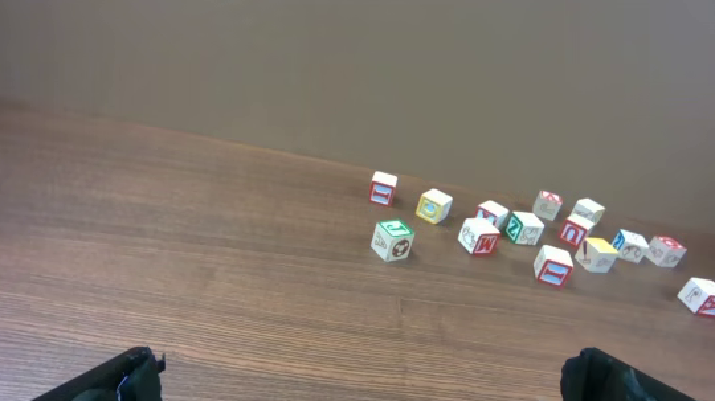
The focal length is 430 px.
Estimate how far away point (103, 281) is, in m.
0.331
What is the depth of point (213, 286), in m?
0.352
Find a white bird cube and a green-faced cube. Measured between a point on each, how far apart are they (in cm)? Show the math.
White bird cube: pixel (706, 298), depth ≈ 46.5 cm
Green-faced cube: pixel (523, 230), depth ≈ 51.5 cm
Difference across the image ≈ 19.8 cm
Depth difference = 51.5 − 46.5 = 5.0 cm
Total distance = √(difference across the image² + depth difference²) = √(19.8² + 5.0²) = 20.4 cm
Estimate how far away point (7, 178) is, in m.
0.417
